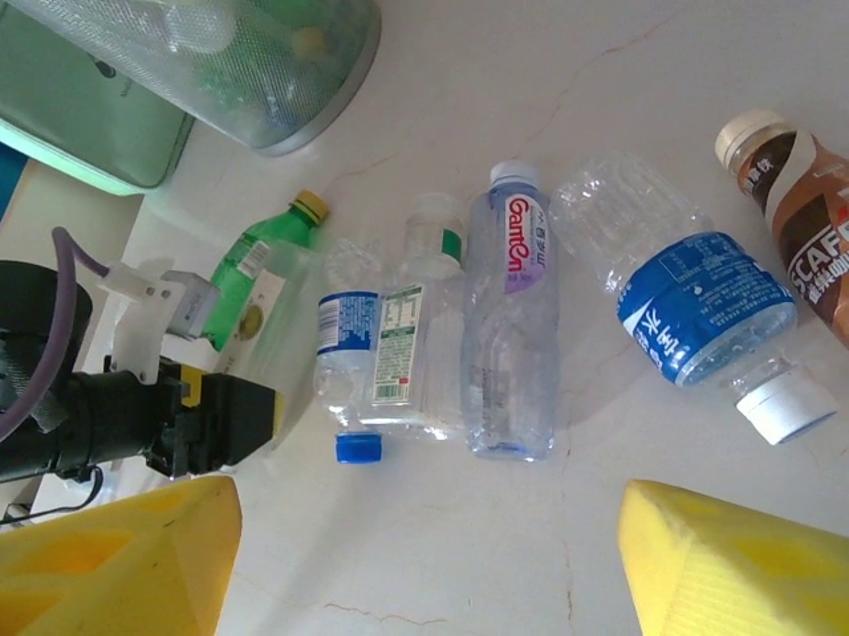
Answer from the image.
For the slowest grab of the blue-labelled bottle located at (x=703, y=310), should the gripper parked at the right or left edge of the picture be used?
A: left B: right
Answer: A
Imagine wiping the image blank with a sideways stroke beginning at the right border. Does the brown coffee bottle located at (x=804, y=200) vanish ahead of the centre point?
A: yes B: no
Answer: A
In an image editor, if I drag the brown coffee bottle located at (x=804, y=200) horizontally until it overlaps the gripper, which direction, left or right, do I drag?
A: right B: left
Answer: B
